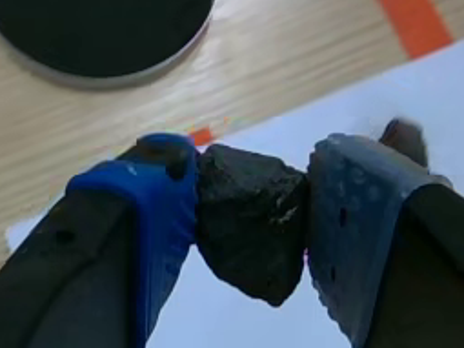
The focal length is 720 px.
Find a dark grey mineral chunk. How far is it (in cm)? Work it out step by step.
Pixel: (252, 199)
Edges: (249, 295), (254, 153)
Size in pixels = sqrt((254 - 249)^2 + (295 - 153)^2) = 142 px
Actual size ≈ 3.0 cm
Depth = focal length * actual size / size in pixels = 720 * 3.0 / 142 = 15.2 cm
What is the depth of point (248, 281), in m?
0.150
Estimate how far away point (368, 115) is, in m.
0.265
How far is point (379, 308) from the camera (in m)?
0.122
